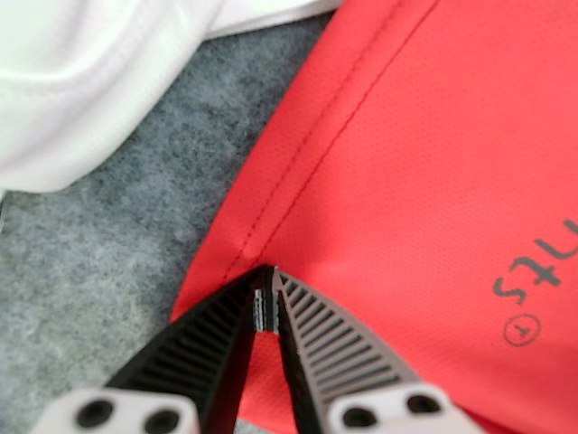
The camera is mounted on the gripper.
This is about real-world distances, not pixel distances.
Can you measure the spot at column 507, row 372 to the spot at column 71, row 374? The distance is about 17.0 cm.
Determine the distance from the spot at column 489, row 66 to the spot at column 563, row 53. Looks like 2.1 cm.
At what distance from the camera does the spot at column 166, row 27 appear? Estimated at 11.8 cm.
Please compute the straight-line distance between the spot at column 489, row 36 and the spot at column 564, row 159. Best guess: 4.6 cm.
